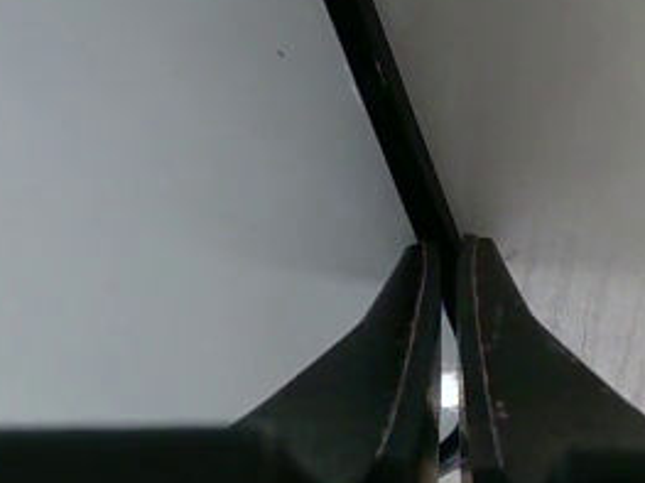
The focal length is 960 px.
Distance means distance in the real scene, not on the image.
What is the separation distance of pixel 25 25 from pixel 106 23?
0.038 ft

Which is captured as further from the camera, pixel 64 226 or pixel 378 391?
pixel 64 226

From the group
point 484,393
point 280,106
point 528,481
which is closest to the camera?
point 528,481

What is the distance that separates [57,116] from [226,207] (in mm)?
27

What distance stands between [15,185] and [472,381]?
0.088 meters

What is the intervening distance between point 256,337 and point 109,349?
0.026 metres

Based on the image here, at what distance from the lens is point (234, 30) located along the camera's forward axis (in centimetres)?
12.8

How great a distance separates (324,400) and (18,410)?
11.1cm

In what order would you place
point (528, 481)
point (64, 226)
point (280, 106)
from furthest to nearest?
point (64, 226), point (280, 106), point (528, 481)

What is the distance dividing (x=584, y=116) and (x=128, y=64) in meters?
0.063

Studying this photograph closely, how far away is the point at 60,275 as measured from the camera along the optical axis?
0.162 metres

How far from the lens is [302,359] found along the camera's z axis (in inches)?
6.40

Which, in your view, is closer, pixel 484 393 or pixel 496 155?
pixel 484 393

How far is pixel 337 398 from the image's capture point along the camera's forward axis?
0.088 m

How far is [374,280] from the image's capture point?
0.151 metres

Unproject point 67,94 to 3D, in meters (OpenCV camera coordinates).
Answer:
(-0.035, -0.021, 0.139)

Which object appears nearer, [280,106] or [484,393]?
[484,393]

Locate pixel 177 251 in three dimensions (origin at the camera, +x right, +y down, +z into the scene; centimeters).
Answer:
(-2.2, 0.1, 15.4)

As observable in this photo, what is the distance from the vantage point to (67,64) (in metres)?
0.136

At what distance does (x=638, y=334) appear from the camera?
0.483 ft

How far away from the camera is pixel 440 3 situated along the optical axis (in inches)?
4.91

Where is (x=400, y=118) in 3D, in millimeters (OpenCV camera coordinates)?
(11, -17, 133)

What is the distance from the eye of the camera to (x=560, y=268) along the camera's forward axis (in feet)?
0.470
